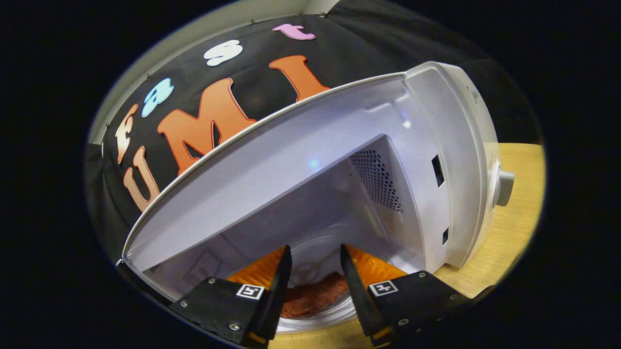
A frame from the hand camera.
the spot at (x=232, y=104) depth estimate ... 43 centimetres
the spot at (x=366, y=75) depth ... 52 centimetres
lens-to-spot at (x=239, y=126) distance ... 45 centimetres
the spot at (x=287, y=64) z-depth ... 45 centimetres
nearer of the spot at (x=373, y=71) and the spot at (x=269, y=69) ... the spot at (x=269, y=69)
